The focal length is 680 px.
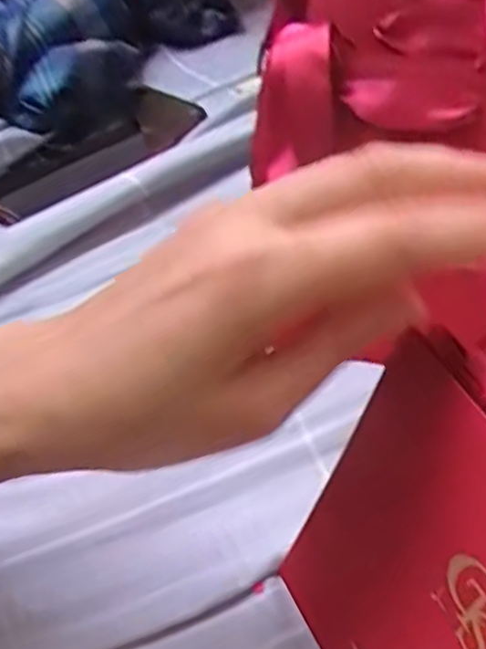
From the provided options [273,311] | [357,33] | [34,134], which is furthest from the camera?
[34,134]

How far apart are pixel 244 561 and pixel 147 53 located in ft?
1.46

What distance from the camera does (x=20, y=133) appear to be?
524 mm

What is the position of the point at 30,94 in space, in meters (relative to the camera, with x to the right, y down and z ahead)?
(-0.145, -0.153, 0.513)

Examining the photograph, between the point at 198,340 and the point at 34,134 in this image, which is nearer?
the point at 198,340

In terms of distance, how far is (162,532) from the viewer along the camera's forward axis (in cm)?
30.1

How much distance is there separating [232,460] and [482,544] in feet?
0.51

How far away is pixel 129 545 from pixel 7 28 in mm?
388

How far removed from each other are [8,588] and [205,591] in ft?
0.28

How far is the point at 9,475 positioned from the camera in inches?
7.92

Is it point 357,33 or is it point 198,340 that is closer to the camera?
point 198,340

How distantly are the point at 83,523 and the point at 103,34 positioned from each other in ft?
1.26

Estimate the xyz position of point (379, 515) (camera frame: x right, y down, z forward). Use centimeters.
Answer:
(4.8, 6.7, 22.8)

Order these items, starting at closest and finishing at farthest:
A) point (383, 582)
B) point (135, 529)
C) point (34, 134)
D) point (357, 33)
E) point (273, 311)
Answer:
point (273, 311)
point (383, 582)
point (135, 529)
point (357, 33)
point (34, 134)

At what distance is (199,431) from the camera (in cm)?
18.4

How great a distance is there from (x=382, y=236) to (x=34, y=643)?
218mm

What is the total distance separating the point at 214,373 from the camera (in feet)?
0.58

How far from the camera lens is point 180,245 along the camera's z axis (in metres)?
0.18

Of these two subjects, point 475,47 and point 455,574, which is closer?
point 455,574

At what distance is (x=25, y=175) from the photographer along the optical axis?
0.53m

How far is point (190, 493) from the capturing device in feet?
1.03

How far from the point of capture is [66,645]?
0.876ft

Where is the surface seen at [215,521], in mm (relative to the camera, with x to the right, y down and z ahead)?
(-13, 91, 304)
